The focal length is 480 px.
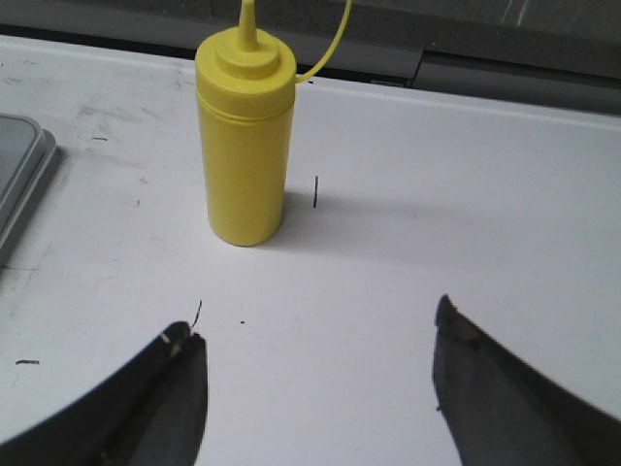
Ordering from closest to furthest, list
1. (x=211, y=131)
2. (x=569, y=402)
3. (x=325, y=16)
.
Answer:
(x=569, y=402) → (x=211, y=131) → (x=325, y=16)

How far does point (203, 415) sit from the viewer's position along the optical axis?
0.11 meters

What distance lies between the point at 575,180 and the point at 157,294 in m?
0.42

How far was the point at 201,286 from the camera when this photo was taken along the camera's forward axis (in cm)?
37.6

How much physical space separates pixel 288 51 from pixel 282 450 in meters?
0.25

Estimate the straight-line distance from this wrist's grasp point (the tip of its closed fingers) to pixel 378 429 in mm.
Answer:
244

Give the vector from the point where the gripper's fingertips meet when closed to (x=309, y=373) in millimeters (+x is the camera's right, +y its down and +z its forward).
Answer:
(-2, 77, 229)

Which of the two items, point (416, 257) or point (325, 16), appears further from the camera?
point (325, 16)

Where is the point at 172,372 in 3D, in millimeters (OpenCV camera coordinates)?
(-26, 29, 92)

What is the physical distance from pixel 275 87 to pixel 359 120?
0.807ft

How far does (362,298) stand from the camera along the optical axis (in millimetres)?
386

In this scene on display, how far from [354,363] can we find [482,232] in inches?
7.07

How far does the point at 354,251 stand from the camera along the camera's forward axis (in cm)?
41.2

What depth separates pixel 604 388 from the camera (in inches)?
14.36

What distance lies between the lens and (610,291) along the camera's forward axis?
418 mm

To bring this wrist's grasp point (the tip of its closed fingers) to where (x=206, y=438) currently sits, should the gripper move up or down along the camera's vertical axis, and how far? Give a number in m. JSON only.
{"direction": "down", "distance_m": 0.109}

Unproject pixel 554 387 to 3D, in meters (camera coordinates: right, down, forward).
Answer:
(0.041, 0.027, 0.079)

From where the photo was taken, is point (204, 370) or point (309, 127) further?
point (309, 127)

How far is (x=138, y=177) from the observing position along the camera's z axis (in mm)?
430

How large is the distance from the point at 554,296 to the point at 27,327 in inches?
16.27

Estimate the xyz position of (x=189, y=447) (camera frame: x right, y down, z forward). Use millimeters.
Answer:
(-25, 48, 103)

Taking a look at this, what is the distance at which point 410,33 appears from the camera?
48.0 cm

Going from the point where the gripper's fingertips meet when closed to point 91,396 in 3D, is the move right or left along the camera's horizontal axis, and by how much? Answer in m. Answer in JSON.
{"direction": "left", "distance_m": 0.039}

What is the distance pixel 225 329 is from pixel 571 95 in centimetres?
46.3

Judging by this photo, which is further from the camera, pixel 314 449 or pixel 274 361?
pixel 274 361

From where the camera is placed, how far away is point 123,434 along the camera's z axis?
7.2 cm

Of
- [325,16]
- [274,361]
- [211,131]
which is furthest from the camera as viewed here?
[325,16]
